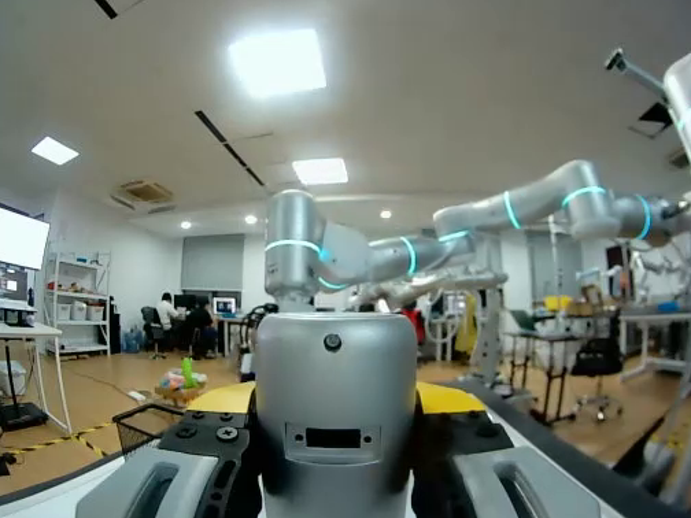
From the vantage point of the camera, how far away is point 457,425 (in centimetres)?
6.9

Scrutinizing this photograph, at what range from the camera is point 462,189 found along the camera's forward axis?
388.6 centimetres

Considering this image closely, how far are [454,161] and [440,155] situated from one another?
0.222m

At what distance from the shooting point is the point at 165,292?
4.938 m

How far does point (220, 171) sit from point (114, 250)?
2701mm

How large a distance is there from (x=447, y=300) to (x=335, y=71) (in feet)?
12.715

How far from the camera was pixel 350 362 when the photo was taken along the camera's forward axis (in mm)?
72

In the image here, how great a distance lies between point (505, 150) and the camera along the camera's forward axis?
276.2 cm

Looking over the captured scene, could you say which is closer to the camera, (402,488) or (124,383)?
(402,488)

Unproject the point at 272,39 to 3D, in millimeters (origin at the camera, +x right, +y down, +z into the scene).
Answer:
(-450, -1372, 1382)

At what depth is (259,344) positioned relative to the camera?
0.080 meters

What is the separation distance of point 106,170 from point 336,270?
154.56 inches

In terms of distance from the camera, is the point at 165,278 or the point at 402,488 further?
the point at 165,278

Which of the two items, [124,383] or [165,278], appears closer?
[124,383]

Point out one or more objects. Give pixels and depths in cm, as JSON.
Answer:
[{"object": "probe", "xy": [335, 443], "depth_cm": 7.0}]

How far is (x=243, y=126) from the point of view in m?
2.437

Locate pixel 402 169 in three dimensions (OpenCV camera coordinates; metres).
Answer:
(0.706, -1.112, 3.433)

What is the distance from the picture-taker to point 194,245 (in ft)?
17.171
